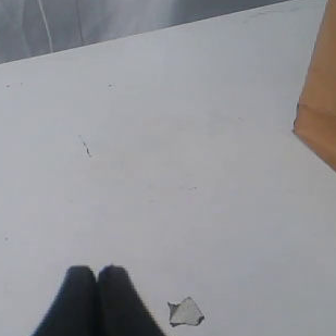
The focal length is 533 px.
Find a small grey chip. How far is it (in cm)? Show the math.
Location: (187, 312)
Edges: (170, 312), (202, 311)
Apparent span = sqrt((202 - 170)**2 + (312 - 311)**2) = 32 px
Actual span ~ 1.9 cm
Depth = focal length * actual span / apparent span = 533 * 1.9 / 32 = 31.6 cm
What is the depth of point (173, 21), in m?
0.807
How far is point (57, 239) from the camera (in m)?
0.399
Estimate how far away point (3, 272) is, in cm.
37.9
